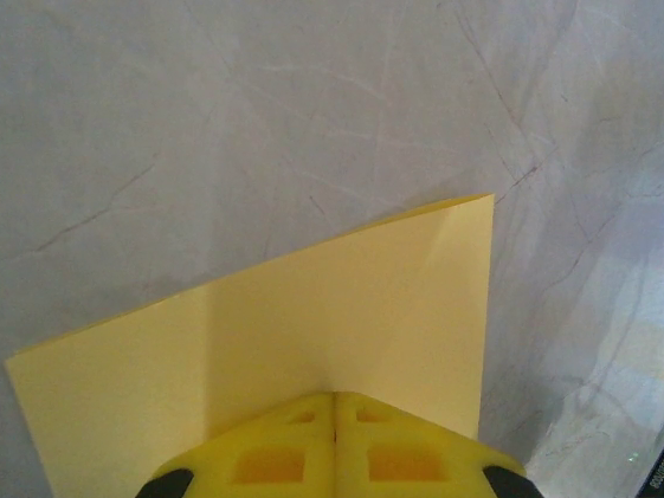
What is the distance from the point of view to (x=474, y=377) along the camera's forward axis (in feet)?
0.430

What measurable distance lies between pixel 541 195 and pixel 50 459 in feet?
0.432

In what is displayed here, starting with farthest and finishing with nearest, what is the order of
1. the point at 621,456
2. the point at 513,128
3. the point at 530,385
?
the point at 621,456 → the point at 530,385 → the point at 513,128

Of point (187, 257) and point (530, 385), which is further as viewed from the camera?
point (530, 385)

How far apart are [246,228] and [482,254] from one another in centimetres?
7.0

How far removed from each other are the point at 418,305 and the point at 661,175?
0.176 metres

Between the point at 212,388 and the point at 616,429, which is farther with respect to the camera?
the point at 616,429

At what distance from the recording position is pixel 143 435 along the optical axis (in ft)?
0.226

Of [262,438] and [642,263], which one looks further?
[642,263]

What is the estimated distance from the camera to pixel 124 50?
5.6 cm

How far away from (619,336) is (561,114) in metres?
0.140

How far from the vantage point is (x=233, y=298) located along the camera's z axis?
0.242 ft

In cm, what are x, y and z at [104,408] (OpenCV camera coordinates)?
(-3.2, 2.2, 6.4)

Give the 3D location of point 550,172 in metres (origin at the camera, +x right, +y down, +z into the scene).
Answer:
(0.065, -0.023, 0.137)

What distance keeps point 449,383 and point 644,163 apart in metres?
0.141

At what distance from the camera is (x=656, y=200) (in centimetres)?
21.4

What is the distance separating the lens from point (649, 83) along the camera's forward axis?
6.91 inches

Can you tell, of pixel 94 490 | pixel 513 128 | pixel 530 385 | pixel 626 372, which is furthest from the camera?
pixel 626 372

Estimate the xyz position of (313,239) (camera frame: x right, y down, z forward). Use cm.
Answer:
(-0.3, -0.2, 8.2)

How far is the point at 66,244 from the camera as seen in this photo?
0.056 metres

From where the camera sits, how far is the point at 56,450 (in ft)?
0.200

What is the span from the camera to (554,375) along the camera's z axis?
0.176m
